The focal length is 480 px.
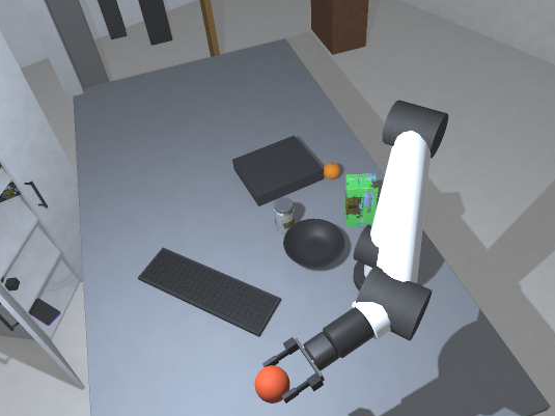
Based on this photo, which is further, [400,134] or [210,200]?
[210,200]

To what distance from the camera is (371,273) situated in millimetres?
955

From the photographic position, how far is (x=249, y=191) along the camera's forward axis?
1.694 metres

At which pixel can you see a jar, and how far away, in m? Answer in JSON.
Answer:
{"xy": [283, 215], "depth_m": 1.493}

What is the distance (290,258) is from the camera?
1441 mm

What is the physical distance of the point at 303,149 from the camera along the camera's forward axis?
175.5 centimetres

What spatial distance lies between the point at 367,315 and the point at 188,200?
37.35 inches

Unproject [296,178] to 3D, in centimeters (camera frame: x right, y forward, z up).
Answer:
(6.4, 165.8, 10.0)

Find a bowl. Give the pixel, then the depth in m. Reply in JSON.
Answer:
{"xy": [313, 243], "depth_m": 1.529}

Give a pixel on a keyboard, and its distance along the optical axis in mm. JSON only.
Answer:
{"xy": [211, 290], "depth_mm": 1421}

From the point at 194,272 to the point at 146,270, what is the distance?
6.04 inches

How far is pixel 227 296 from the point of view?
1409 mm

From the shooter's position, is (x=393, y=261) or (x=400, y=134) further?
(x=400, y=134)

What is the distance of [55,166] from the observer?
1.967 m

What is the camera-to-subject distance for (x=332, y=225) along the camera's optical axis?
1.519 meters

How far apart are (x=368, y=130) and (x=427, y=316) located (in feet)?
5.480

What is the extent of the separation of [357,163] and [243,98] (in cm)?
63.6

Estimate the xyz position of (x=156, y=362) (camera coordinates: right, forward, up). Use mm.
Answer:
(-329, 1302, -418)

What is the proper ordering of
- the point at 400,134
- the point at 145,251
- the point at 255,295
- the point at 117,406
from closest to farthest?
the point at 400,134
the point at 117,406
the point at 255,295
the point at 145,251

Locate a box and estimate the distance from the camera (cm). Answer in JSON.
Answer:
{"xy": [277, 170], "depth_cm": 169.2}

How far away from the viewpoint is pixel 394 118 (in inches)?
43.42
